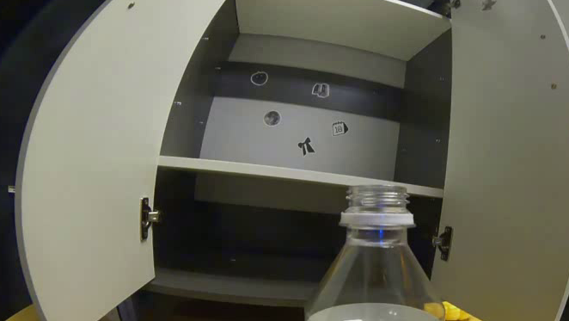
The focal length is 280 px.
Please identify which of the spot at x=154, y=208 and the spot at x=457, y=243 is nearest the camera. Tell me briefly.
Should be the spot at x=457, y=243.
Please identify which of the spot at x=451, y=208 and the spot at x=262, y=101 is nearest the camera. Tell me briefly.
Should be the spot at x=451, y=208.
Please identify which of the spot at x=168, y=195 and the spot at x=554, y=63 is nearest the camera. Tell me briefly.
Should be the spot at x=554, y=63.
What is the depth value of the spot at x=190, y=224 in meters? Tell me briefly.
0.627 metres, roughly.
